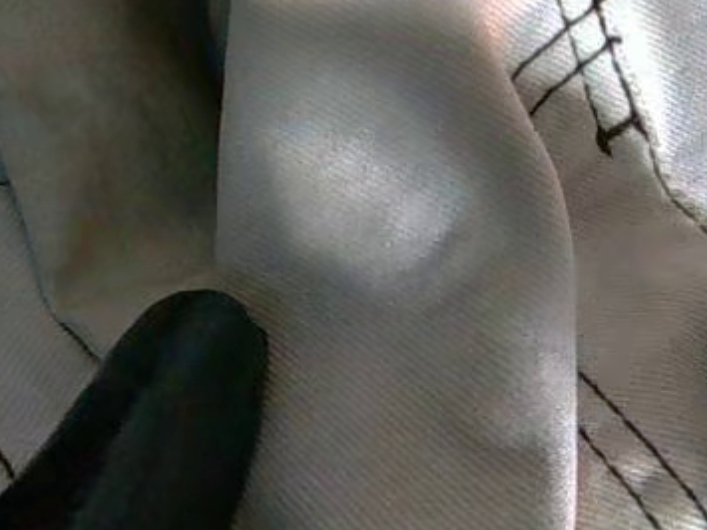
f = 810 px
Looking at this photo, would you say the spot at (x=544, y=491) is nearer to the camera than the spot at (x=652, y=216)?

yep

Looking at this photo, would you say the spot at (x=634, y=12) is nearer to the camera than the spot at (x=222, y=381)?

nope

What is the distance between the camera and the beige garment at (x=401, y=212) (cm)?

10.0

Need depth of the spot at (x=618, y=200) from the camera. Give it in cm.

10.7

